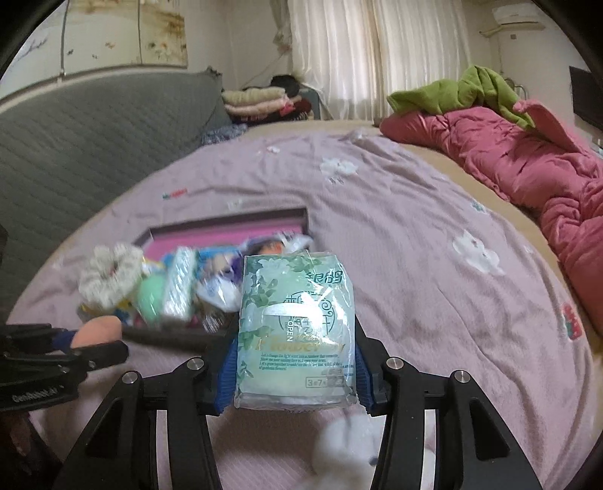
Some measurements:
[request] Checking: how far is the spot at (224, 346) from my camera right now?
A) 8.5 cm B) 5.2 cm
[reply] A
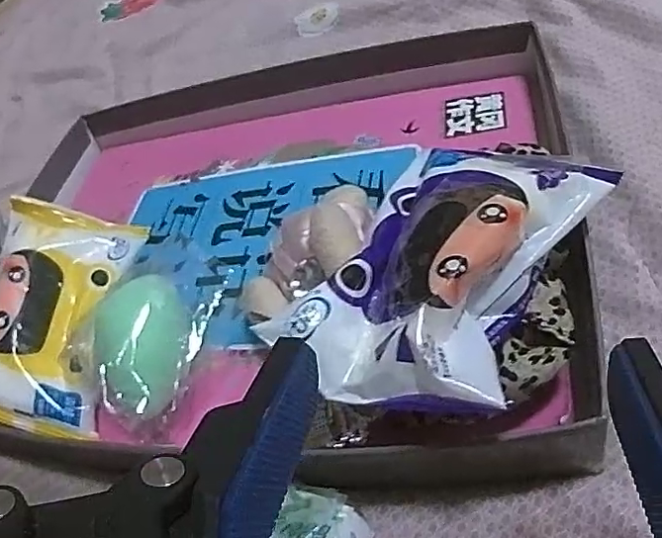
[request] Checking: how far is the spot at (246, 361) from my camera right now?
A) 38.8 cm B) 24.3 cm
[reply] B
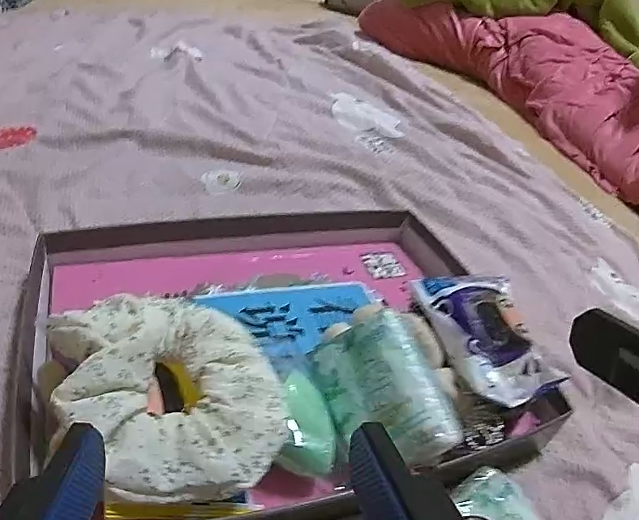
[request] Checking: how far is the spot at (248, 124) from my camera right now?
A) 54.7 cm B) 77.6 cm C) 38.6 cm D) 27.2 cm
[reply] A
